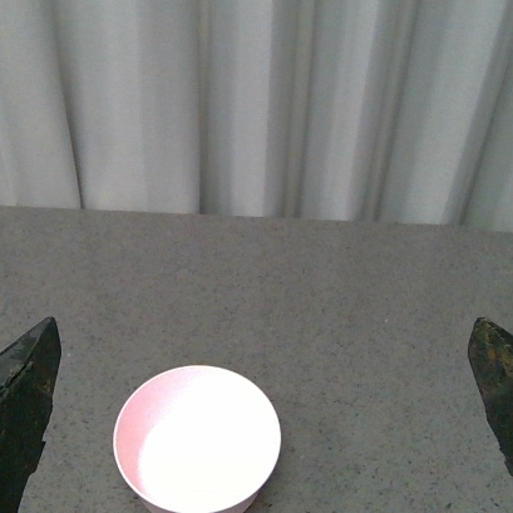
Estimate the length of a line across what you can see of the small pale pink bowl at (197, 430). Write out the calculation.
Actual span ≈ 12.2 cm
Edges: (113, 438), (280, 438)
Span in pixels = 280 - 113 = 167 px
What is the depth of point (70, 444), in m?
0.407
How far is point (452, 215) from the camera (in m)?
0.731
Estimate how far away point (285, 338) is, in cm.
51.2
